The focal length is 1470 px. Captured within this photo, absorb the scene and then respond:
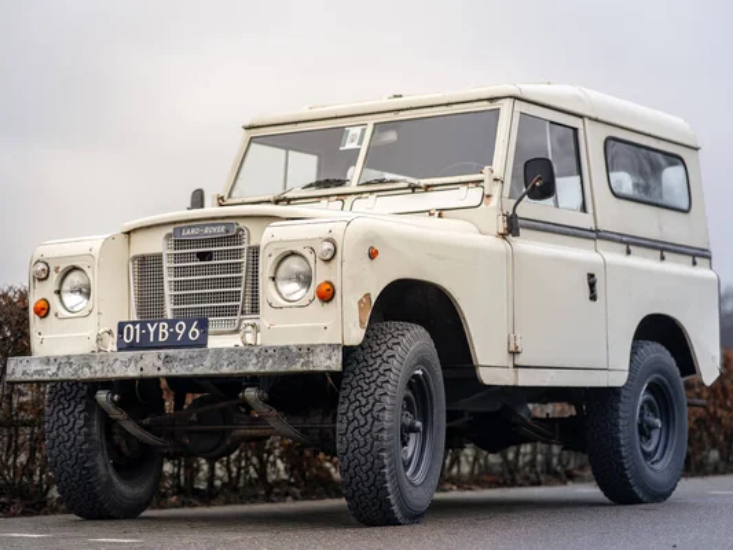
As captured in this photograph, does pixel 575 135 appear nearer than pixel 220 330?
No

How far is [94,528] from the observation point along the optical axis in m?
8.20

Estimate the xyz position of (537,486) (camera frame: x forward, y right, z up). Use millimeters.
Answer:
(14212, 1652, -2045)

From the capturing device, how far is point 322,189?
9529 millimetres

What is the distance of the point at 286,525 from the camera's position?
8394 mm

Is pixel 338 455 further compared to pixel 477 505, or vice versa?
pixel 477 505

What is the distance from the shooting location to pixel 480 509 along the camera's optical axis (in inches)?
397

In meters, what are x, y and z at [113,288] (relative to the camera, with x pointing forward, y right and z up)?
(8.46, -1.46, -0.08)

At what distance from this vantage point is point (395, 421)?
24.9 feet

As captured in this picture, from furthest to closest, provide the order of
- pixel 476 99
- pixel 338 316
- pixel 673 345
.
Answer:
pixel 673 345 > pixel 476 99 > pixel 338 316

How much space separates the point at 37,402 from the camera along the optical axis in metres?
9.92

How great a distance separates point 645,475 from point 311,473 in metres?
2.85

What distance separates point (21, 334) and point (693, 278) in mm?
4943

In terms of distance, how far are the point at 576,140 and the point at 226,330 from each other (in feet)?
10.7

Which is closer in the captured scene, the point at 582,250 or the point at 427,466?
the point at 427,466

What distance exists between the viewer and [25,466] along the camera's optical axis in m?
9.79

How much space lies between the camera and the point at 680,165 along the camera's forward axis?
37.4 ft

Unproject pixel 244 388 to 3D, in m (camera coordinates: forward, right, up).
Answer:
(8.08, -0.68, -0.63)

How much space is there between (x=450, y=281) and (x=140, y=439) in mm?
2063

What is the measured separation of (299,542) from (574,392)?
12.1 feet

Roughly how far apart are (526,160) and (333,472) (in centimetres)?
381

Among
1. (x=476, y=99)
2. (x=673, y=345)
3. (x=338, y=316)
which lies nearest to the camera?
(x=338, y=316)

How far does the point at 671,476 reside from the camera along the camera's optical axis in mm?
10546
